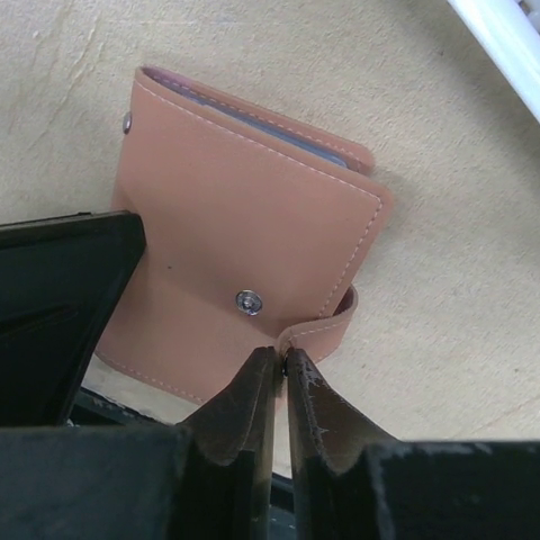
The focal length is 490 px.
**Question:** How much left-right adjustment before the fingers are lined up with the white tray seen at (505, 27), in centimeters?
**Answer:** right by 4

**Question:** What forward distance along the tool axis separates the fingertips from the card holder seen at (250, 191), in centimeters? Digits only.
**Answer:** 3

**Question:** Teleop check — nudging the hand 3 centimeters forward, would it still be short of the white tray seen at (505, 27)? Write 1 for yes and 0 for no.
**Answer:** 0

